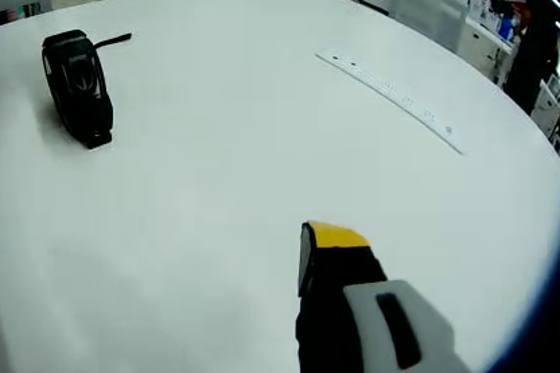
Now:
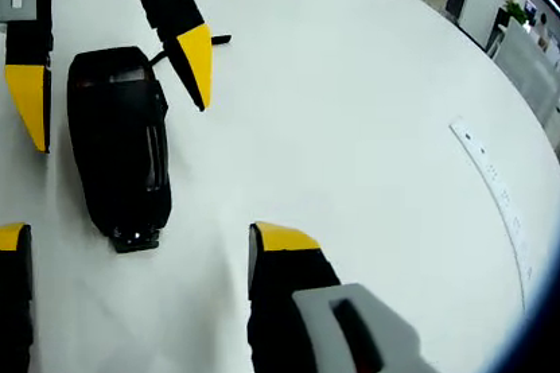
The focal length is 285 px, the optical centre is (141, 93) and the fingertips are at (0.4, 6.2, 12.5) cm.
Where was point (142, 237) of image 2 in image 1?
[100, 135]
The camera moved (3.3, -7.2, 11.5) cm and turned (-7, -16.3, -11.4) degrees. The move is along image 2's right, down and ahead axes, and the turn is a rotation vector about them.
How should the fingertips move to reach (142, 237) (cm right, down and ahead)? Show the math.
In image 1: (100, 135)
Lens distortion: too large to triangulate
Estimated depth ≈ 13.3 cm
Right of the camera ≈ 0.0 cm
Down from the camera ≈ 7.4 cm
Offset = (right, down, depth) - fingertips = (0.0, 7.4, 13.3) - (0.4, 6.2, 12.5) = (-0.4, 1.2, 0.8) cm
Would the fingertips close on that exact spot? maybe
